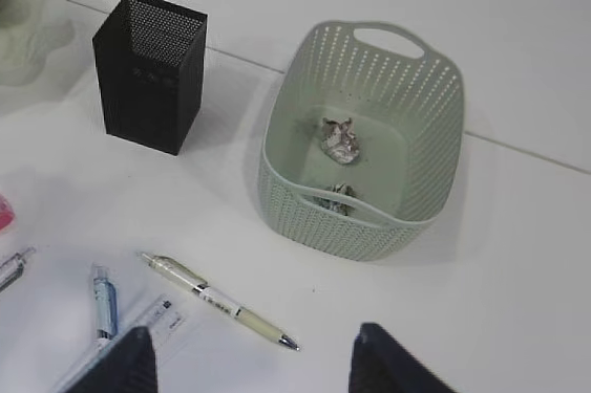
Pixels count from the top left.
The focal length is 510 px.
What is the separation between the fingertips and the black pen holder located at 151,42?
(a) 41.3 cm
(b) 74.2 cm

a

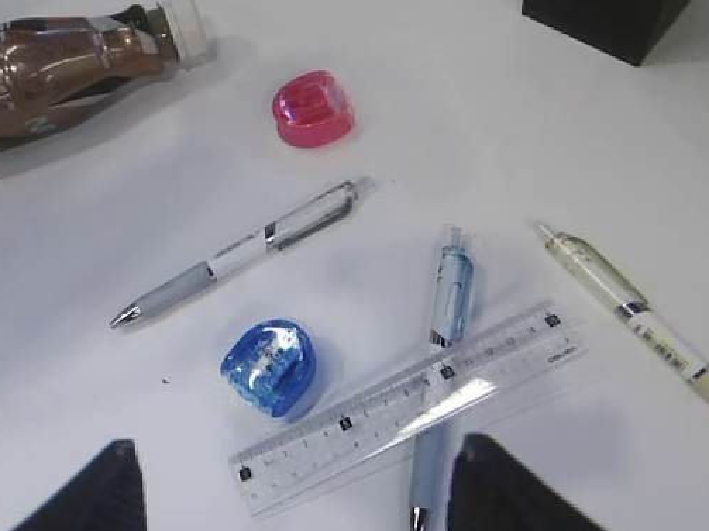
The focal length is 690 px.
What is the separation between the fingertips and the blue pen located at 454,271?
(a) 32.7 cm
(b) 21.9 cm

b

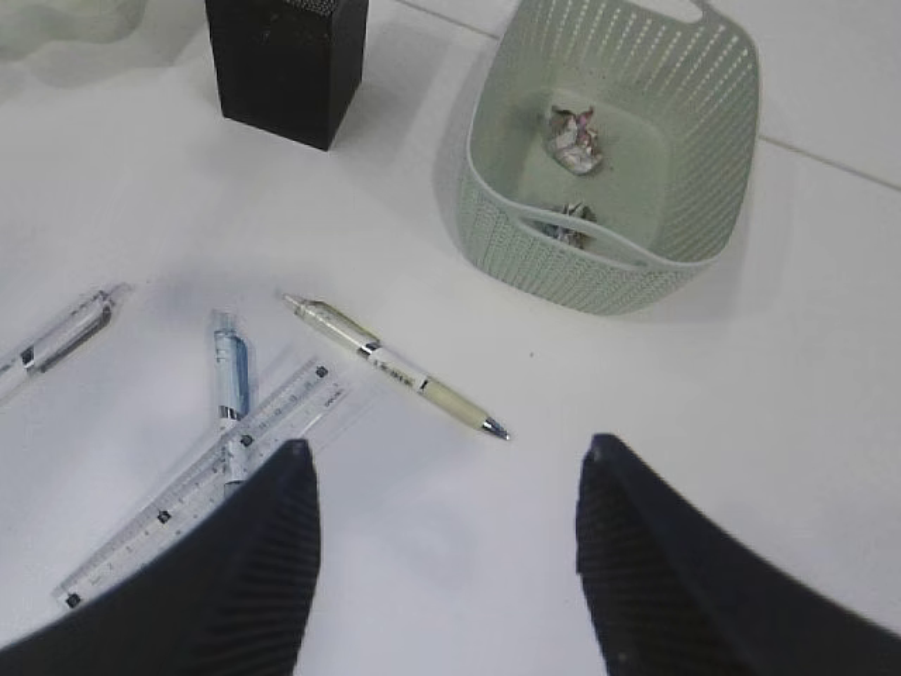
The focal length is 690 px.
What is the separation between the fingertips and the black pen holder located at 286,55?
(a) 32.9 cm
(b) 152.2 cm
(c) 70.8 cm

a

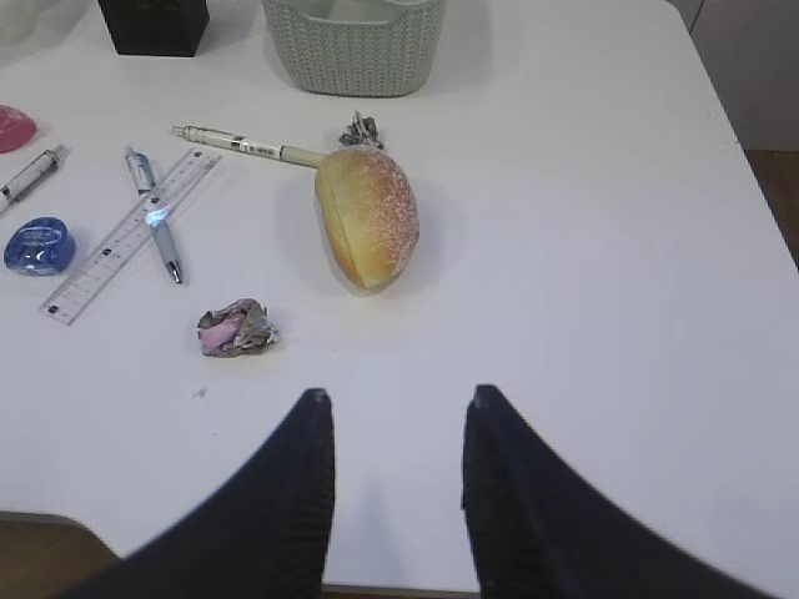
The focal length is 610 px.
What is the separation between the fingertips and the ruler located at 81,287?
(a) 35.0 cm
(b) 76.9 cm
(c) 15.9 cm
(d) 7.2 cm

a

